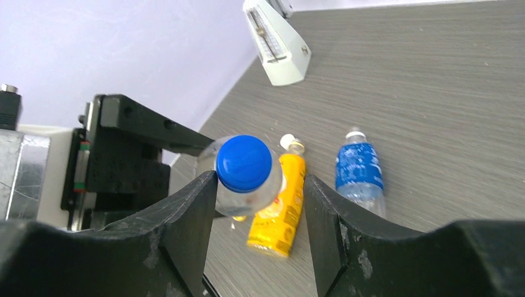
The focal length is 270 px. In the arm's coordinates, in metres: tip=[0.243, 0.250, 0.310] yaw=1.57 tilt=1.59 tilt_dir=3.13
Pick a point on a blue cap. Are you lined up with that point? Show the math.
Blue cap: pixel (245, 154)
Where the gripper would land if lowered straight down: (258, 179)
Error right in the image ≈ 0.003 m
Error up in the image ≈ 0.005 m
Image right, in the arm's axes = (cos(yaw), sin(yaw)) = (cos(1.57), sin(1.57)) = (0.001, 1.000)
Image up, in the arm's axes = (-sin(yaw), cos(yaw)) = (-1.000, 0.001)
Move = error right × image right + error up × image up = 0.003 × (0.001, 1.000) + 0.005 × (-1.000, 0.001) = (-0.005, 0.003) m
Target = tip + move = (0.243, 0.250) + (-0.005, 0.003) = (0.238, 0.253) m
Length of the move = √((-0.005)² + 0.003²) = 0.006 m
Lined up (within 0.02 m)? 0.006 < 0.02, so yes
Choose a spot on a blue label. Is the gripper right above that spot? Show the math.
Blue label: pixel (358, 169)
Where the gripper would land if lowered straight down: (258, 179)
Error right in the image ≈ 0.020 m
Error up in the image ≈ 0.141 m
Image right, in the arm's axes = (cos(yaw), sin(yaw)) = (cos(1.57), sin(1.57)) = (0.001, 1.000)
Image up, in the arm's axes = (-sin(yaw), cos(yaw)) = (-1.000, 0.001)
Move = error right × image right + error up × image up = 0.020 × (0.001, 1.000) + 0.141 × (-1.000, 0.001) = (-0.141, 0.020) m
Target = tip + move = (0.243, 0.250) + (-0.141, 0.020) = (0.102, 0.270) m
Length of the move = √((-0.141)² + 0.020²) = 0.142 m
Lined up (within 0.02 m)? 0.142 ≥ 0.02, so no
